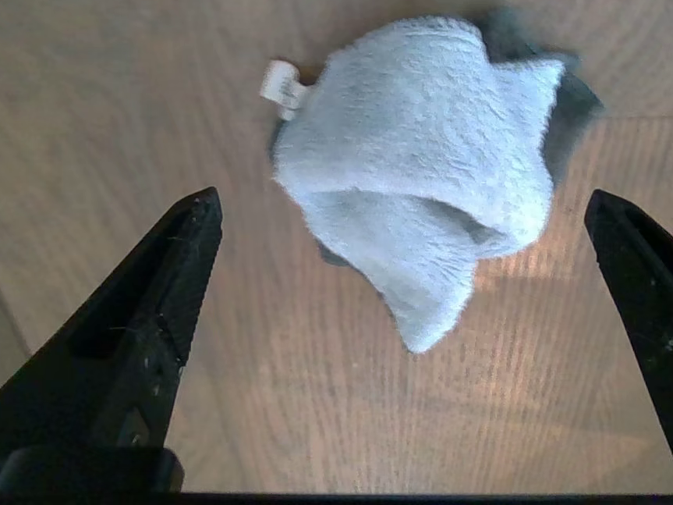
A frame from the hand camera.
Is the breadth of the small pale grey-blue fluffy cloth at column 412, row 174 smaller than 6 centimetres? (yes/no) No
